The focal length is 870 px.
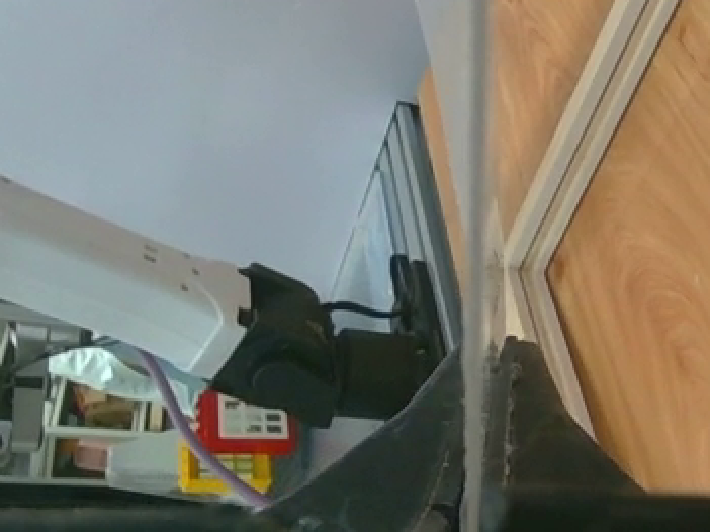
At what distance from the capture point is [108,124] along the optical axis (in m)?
0.840

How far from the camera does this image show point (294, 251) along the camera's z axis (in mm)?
959

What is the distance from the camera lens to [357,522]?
0.239 feet

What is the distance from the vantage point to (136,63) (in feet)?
2.622

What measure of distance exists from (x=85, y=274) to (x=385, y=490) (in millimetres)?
474

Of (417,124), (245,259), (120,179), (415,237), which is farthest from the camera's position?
(245,259)

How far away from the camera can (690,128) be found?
1.160ft

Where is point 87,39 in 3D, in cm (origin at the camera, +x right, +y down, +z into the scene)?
(-21.9, -19.2, 78.4)

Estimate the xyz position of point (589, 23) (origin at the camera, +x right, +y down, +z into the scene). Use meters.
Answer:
(0.129, -0.134, 0.462)

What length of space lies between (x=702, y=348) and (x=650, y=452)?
5.4 centimetres

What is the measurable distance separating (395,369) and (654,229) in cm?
26.5

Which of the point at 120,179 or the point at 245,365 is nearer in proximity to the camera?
the point at 245,365

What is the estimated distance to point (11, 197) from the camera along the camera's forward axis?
1.726 ft

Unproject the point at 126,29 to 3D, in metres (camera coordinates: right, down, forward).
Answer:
(-0.187, -0.200, 0.777)

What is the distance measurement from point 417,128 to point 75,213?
33.1 centimetres

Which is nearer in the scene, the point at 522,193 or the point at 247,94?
the point at 522,193

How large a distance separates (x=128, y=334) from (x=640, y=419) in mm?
321

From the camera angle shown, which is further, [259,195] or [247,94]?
[259,195]

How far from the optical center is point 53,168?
0.867 m

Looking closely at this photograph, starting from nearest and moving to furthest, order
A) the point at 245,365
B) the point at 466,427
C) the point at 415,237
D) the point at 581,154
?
the point at 466,427 → the point at 581,154 → the point at 245,365 → the point at 415,237

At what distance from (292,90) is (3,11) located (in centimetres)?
23.7

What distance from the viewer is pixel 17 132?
84.1 cm

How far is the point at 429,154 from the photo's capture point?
28.98 inches
